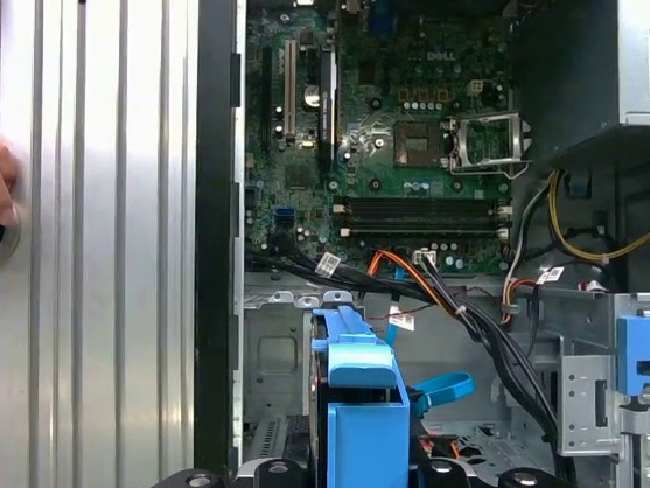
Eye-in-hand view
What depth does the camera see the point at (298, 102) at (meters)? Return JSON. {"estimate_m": 0.421}
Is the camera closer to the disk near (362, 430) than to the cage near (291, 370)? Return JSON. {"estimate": true}
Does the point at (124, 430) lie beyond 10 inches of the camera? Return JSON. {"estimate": true}
